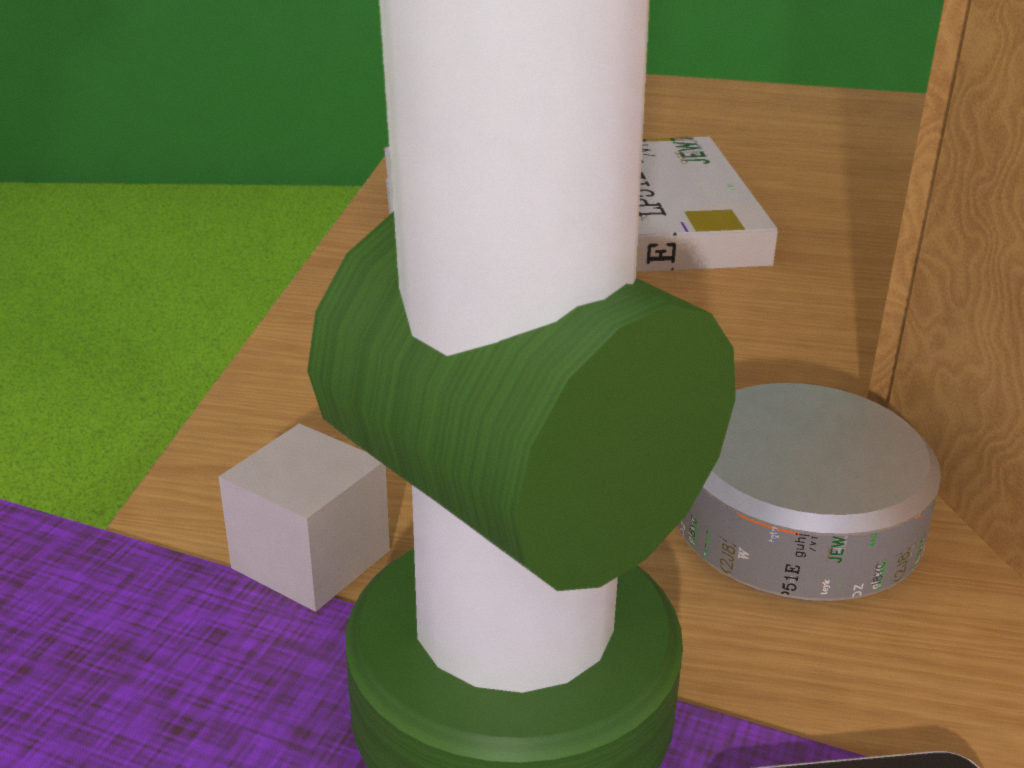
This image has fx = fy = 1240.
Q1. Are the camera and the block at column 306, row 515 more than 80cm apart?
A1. no

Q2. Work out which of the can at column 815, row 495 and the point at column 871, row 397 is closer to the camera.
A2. Of the point at column 871, row 397 and the can at column 815, row 495, the one nearer the lens is the can at column 815, row 495.

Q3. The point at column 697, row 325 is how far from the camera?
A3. The scene depth at the point at column 697, row 325 is 27cm.

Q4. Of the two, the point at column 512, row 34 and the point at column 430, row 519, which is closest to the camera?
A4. Between the point at column 430, row 519 and the point at column 512, row 34, the nearer to the camera turns out to be the point at column 512, row 34.

